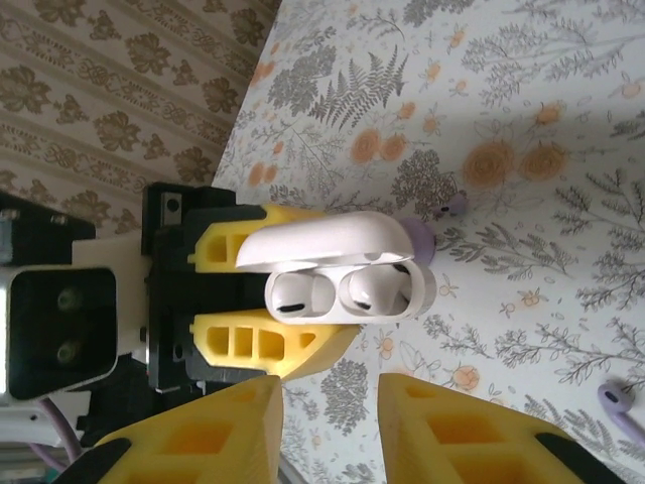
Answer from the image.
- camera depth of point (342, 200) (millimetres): 425
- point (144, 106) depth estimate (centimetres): 67.2
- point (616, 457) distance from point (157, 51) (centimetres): 77.3
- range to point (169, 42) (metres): 0.675
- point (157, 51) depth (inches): 26.2
